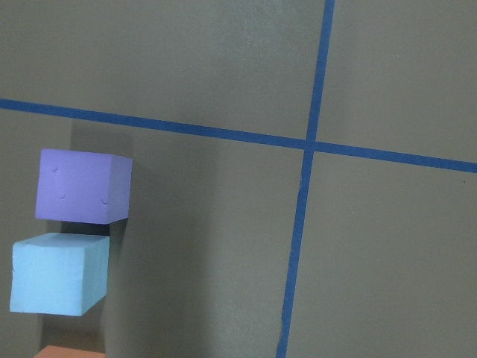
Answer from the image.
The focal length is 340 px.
**Question:** Say the depth of the purple block.
1: 30 centimetres
2: 10 centimetres
3: 18 centimetres
4: 50 centimetres
**Answer:** 1

**Question:** gripper aperture needed for the purple block?
1: 19 centimetres
2: 12 centimetres
3: 8 centimetres
**Answer:** 3

